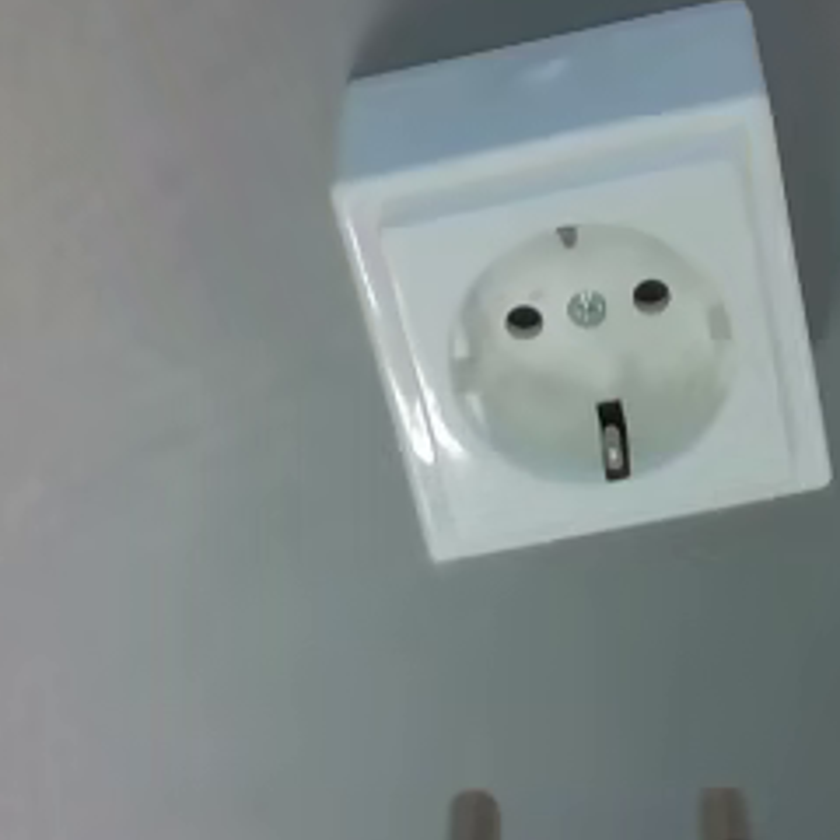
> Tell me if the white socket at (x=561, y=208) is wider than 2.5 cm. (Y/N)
Y
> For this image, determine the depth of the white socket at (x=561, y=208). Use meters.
0.286 m
